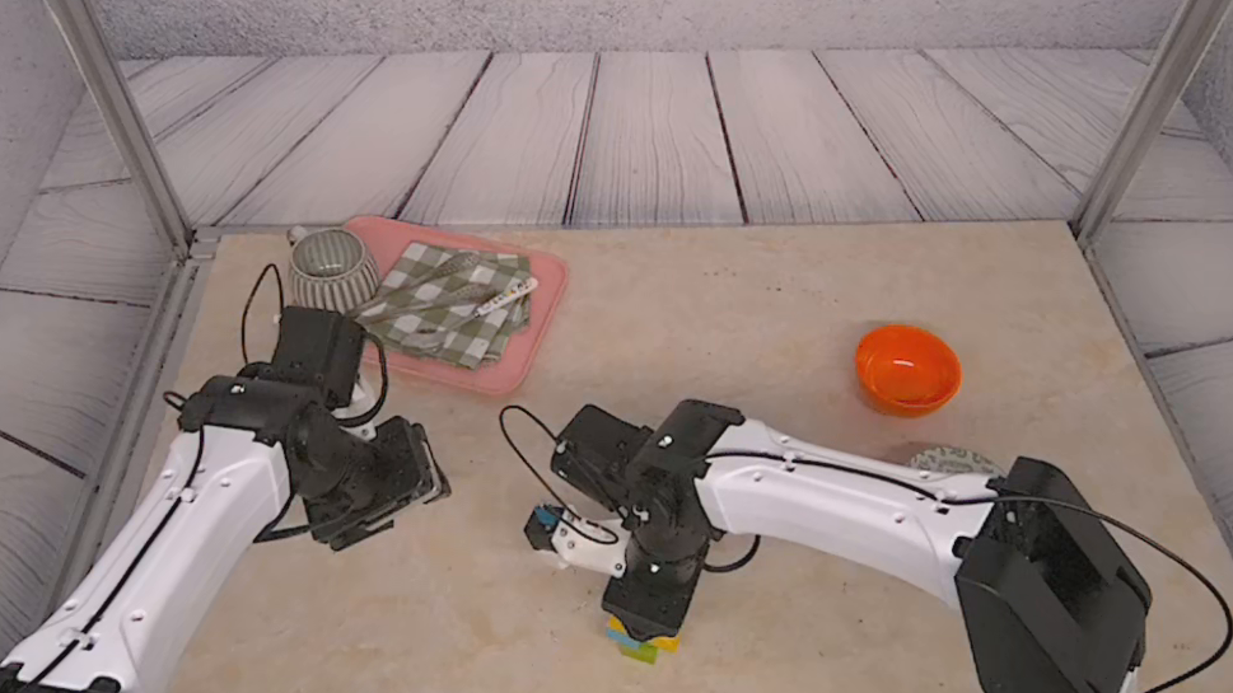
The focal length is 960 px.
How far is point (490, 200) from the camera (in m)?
1.239
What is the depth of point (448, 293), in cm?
114.4
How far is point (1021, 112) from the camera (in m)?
1.144
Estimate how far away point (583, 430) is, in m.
0.721
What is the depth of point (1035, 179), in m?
1.224
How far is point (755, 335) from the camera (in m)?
1.138
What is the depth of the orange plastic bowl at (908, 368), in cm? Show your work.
Edges: (872, 331), (945, 404)
Physical span ≈ 10.7 cm
Span in pixels = √((945 − 872)² + (404 − 331)²) = 103 px
Depth = focal length × physical span ÷ span in pixels = 960 × 10.7 ÷ 103 = 99.7 cm
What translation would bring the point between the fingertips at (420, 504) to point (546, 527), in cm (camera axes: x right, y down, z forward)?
11.2, 1.0, -4.4
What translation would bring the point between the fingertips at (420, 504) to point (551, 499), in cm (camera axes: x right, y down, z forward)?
11.6, -1.4, -4.8
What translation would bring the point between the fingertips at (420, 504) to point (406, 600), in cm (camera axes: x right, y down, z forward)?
-2.7, 11.0, 8.3
